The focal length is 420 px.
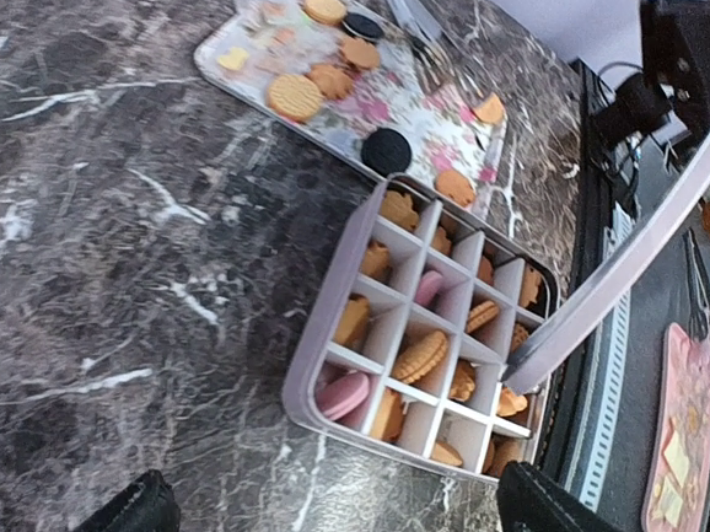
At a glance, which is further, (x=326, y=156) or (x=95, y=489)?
(x=326, y=156)

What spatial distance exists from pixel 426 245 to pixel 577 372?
0.249 metres

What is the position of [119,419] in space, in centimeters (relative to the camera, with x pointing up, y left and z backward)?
(-9.4, 14.3, -21.9)

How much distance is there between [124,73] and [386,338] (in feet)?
0.972

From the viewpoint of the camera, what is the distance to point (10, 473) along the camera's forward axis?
0.572 ft

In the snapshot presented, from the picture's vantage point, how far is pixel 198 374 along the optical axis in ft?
0.818

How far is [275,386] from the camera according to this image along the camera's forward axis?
0.879ft

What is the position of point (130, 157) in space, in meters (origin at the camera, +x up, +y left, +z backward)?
(0.080, 0.164, -0.273)

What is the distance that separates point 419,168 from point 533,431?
0.246 meters

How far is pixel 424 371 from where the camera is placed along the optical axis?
0.865ft

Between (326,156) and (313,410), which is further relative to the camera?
(326,156)

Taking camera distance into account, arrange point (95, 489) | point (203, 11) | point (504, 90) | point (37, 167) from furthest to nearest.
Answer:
1. point (504, 90)
2. point (203, 11)
3. point (37, 167)
4. point (95, 489)

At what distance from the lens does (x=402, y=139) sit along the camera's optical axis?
14.14 inches

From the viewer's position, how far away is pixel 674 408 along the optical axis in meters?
0.446

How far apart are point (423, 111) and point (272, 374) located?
29.7cm

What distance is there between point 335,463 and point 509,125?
42.3cm

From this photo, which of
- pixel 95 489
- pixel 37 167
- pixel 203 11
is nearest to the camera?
pixel 95 489

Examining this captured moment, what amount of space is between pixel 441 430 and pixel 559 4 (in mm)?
730

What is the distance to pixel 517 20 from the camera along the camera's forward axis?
634 millimetres

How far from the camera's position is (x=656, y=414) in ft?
1.447

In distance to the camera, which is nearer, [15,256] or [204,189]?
[15,256]

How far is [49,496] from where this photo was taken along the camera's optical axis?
0.182 m

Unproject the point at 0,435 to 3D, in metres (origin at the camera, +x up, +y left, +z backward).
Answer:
(-0.105, 0.216, -0.179)
